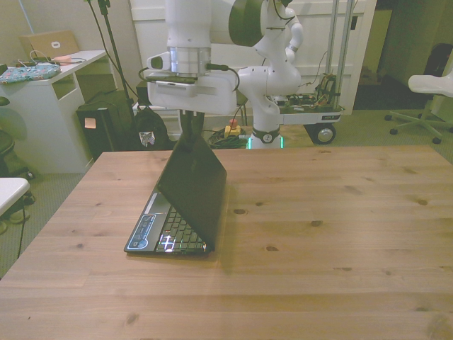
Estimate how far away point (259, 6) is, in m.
0.52
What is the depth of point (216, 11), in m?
0.54
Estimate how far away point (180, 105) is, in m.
0.59
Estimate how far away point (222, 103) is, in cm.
55.0
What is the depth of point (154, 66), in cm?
56.0
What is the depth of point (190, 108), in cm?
58.5
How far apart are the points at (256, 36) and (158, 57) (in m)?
0.20
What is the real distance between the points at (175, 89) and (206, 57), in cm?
9.6
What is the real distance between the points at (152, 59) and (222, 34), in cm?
15.0
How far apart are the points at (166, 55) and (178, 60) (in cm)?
3.0
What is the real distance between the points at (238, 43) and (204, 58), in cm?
9.5
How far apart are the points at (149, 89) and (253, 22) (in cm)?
25.2
